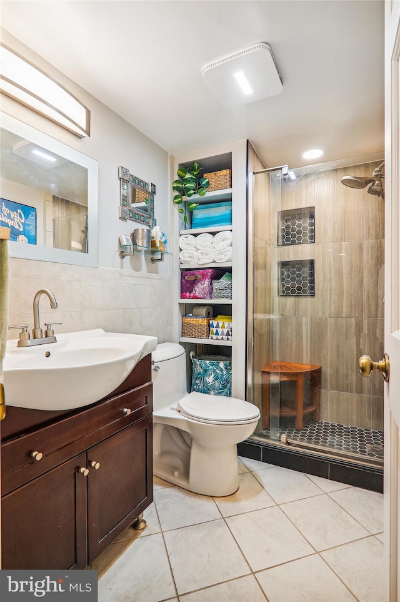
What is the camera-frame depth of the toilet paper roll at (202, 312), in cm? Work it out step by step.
Opposite edges: (192, 311), (212, 312)
Real span across the view: about 16.4 cm
Span in pixels = sqrt((212 - 192)^2 + (312 - 311)^2) = 20 px
Focal length: about 300 px
Distance from the camera = focal length * real span / span in pixels = 300 * 16.4 / 20 = 246.0 cm
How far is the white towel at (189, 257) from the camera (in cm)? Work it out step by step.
Opposite edges: (179, 257), (197, 257)
Real span across the view: about 14.4 cm
Span in pixels = 197 - 179 = 18 px
Distance from the camera = focal length * real span / span in pixels = 300 * 14.4 / 18 = 240.0 cm
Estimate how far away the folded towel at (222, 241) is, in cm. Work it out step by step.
Opposite edges: (212, 240), (232, 240)
Real span across the view: about 14.5 cm
Span in pixels = 232 - 212 = 20 px
Distance from the camera = focal length * real span / span in pixels = 300 * 14.5 / 20 = 217.5 cm
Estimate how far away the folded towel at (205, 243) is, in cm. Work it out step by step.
Opposite edges: (195, 241), (212, 241)
Real span across the view: about 13.1 cm
Span in pixels = 212 - 195 = 17 px
Distance from the camera = focal length * real span / span in pixels = 300 * 13.1 / 17 = 231.2 cm
